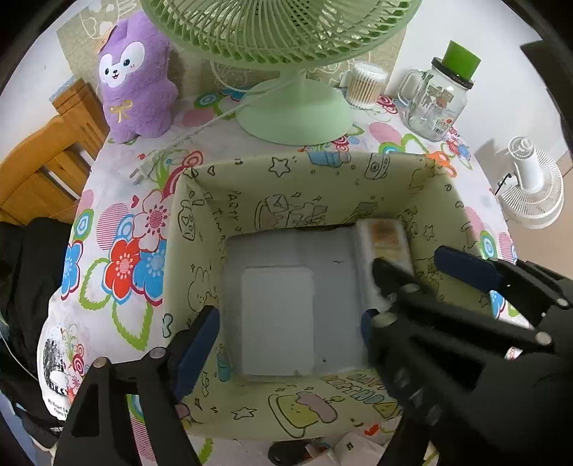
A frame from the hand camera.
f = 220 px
To pick up the translucent white plastic case at [277, 319], how wide is it across?
My estimate is 5.3 centimetres.
What distance separates the translucent white plastic case at [277, 319] from the camera?
14.8 centimetres, roughly.
Estimate how far the yellow-green patterned box at [322, 186] lies from the translucent white plastic case at [277, 319] in the physical scene.
My estimate is 9.7 centimetres.
